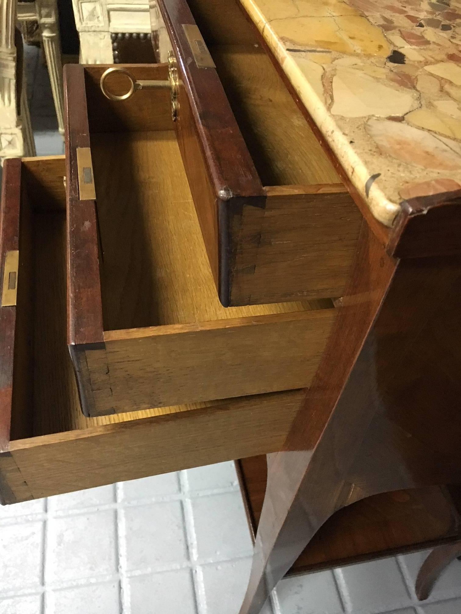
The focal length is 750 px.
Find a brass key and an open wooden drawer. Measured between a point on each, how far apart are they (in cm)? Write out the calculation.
Brass key: at (144, 84), depth ≈ 61.4 cm
Open wooden drawer: at (159, 271), depth ≈ 63.3 cm
Offset across the image ≈ 15.2 cm
Depth offset = 63.3 - 61.4 = 1.9 cm
Distance = sqrt(offset across the image^2 + depth offset^2) = sqrt(15.2^2 + 1.9^2) = 15.3 cm
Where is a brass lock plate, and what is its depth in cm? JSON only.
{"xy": [173, 85], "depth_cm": 59.9}
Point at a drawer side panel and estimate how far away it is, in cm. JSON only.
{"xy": [154, 444], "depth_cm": 56.1}
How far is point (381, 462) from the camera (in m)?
0.584
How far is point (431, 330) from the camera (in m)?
0.454
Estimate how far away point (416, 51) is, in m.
0.490
